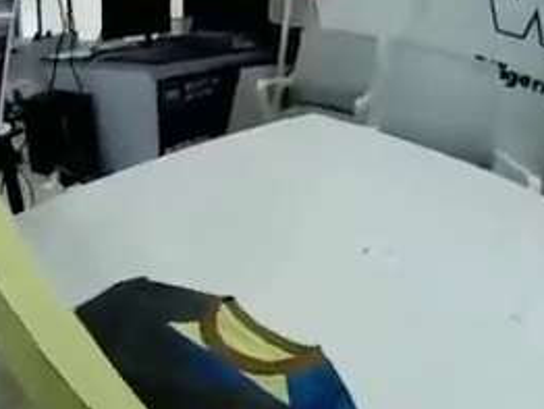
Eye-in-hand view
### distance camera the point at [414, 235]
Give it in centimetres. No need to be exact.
66 cm, roughly.

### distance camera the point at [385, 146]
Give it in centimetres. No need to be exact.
108 cm, roughly.

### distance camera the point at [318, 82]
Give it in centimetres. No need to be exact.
261 cm, roughly.

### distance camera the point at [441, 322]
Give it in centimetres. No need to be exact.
48 cm, roughly.

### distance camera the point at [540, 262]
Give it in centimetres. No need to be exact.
64 cm, roughly.

